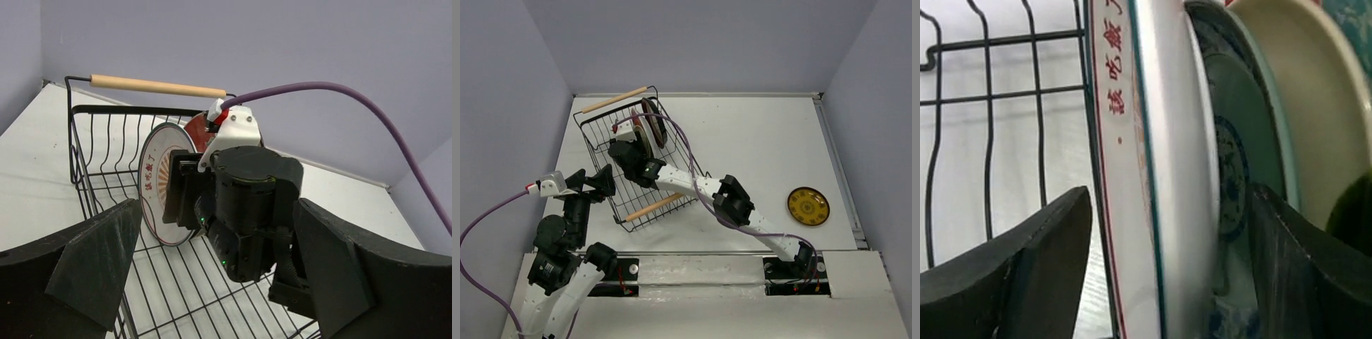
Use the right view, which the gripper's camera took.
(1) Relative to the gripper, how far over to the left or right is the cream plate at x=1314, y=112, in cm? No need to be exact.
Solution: Right: 5 cm.
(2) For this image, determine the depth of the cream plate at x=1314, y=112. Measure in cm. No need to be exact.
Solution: 16 cm.
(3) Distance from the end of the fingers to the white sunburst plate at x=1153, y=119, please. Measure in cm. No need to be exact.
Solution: 6 cm.
